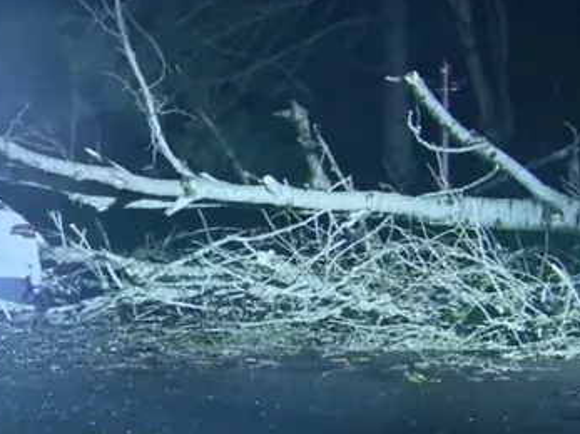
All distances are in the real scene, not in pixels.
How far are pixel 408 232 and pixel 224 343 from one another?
1651 mm

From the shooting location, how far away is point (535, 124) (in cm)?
2162

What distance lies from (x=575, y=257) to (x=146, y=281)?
3430 mm

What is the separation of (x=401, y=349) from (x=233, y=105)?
25.3 ft

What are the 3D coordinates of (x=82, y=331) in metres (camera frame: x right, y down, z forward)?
(-1.75, 0.97, 13.13)

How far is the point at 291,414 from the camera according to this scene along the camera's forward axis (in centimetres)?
897

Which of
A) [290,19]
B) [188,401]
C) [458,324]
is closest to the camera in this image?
[188,401]

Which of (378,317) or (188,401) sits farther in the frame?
(378,317)

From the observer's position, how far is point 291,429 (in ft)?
27.9

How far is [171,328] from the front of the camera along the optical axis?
12852mm

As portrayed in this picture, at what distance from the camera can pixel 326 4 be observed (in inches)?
790

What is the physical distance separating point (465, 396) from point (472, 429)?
1096 mm

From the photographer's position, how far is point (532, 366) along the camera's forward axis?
34.9ft

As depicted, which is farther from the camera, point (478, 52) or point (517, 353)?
point (478, 52)

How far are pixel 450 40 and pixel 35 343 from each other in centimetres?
1053

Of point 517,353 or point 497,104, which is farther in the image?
point 497,104

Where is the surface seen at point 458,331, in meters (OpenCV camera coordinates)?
(1.25, 0.85, 11.70)

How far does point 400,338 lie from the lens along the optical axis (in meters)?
11.8

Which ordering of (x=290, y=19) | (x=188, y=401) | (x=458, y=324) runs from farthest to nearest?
(x=290, y=19) > (x=458, y=324) > (x=188, y=401)

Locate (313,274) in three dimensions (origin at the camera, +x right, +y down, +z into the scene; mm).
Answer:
(179, 448, 12149)

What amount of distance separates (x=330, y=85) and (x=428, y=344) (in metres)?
10.3

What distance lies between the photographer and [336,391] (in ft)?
32.2

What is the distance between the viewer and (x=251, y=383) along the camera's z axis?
10215 mm
